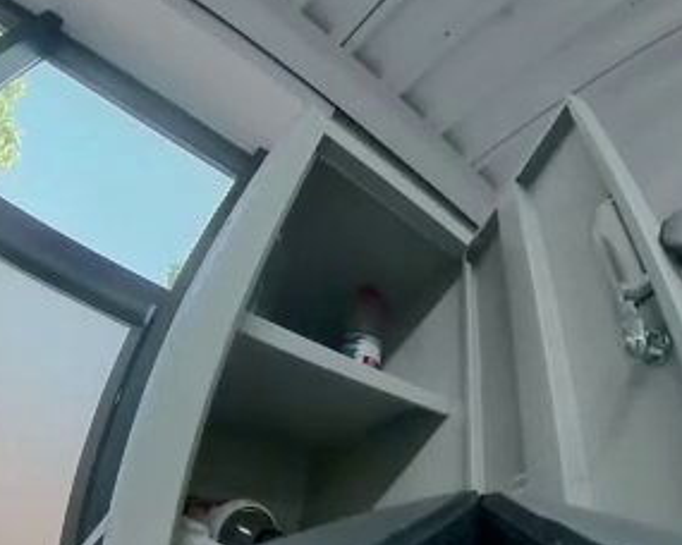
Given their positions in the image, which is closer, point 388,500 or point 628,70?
point 388,500

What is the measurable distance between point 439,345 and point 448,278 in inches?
4.42

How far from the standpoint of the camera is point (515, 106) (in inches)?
50.95

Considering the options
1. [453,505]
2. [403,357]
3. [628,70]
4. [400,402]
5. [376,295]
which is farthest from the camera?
[628,70]

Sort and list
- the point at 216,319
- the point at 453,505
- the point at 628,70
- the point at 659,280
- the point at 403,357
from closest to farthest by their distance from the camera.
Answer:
the point at 453,505 → the point at 659,280 → the point at 216,319 → the point at 403,357 → the point at 628,70

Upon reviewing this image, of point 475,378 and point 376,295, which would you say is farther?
point 376,295

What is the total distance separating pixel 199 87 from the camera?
122.1cm

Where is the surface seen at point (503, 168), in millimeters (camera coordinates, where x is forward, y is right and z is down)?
(1519, 705, -497)

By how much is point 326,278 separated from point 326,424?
228 millimetres

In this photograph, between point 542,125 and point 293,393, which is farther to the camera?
point 542,125

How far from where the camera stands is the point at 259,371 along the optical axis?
1.197 feet

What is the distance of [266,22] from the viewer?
44.38 inches

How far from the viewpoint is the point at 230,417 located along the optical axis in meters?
0.494

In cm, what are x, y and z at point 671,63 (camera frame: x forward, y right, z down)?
(92.0, 115.3, -88.3)

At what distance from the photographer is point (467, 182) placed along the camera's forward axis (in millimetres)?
1469

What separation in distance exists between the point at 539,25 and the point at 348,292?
121.0cm

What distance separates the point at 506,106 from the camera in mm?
1311

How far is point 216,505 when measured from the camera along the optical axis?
352 millimetres

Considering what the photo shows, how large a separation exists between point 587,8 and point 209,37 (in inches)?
48.59

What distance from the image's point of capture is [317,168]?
0.443 meters

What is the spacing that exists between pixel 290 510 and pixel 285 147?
1.768 feet

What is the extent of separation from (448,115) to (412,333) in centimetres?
119.3

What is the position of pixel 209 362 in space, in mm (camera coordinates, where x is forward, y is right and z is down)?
(234, -85, 54)
